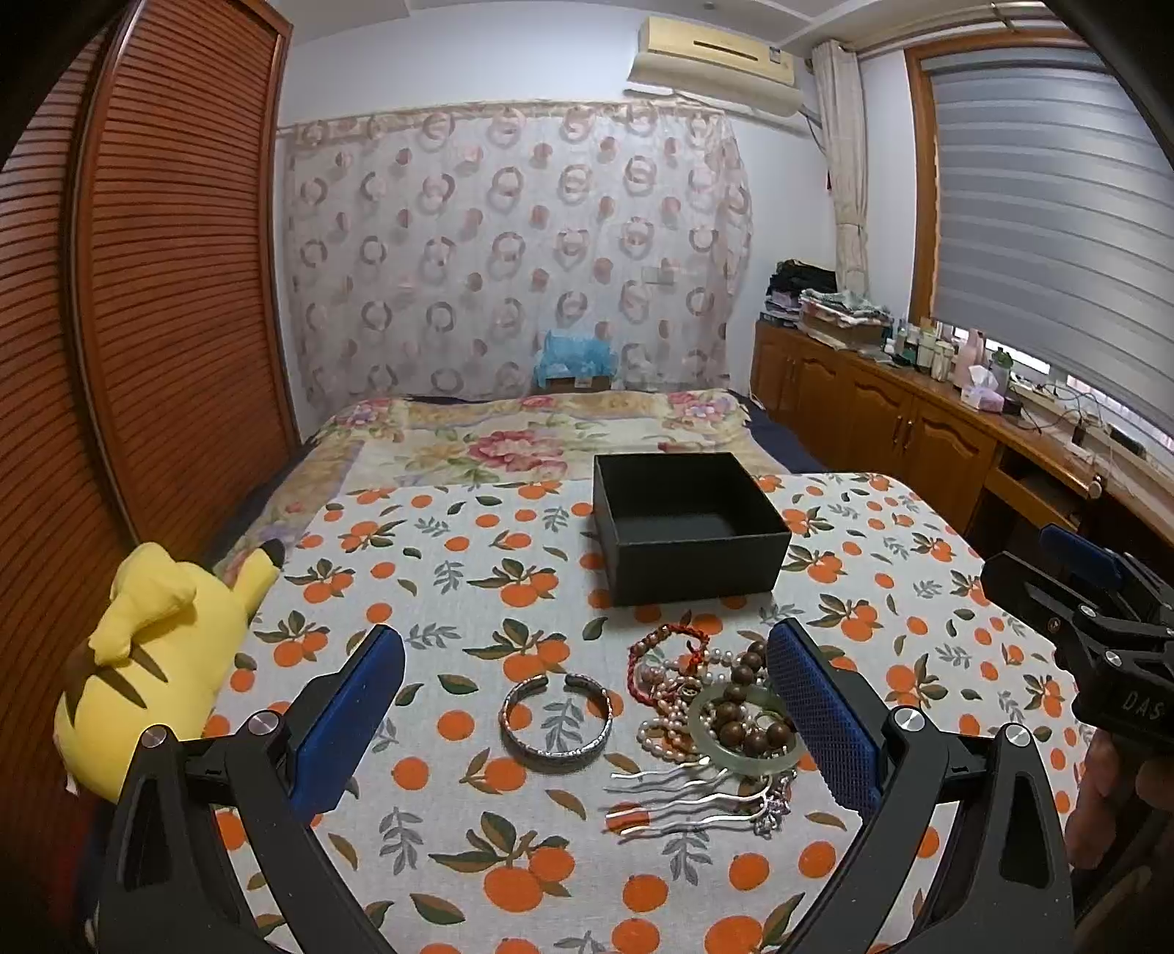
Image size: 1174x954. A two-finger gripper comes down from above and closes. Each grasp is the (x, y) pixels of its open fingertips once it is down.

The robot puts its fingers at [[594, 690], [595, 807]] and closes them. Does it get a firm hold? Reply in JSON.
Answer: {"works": false, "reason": "slips"}

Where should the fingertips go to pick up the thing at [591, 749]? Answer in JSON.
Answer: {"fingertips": [[559, 664], [564, 781]]}

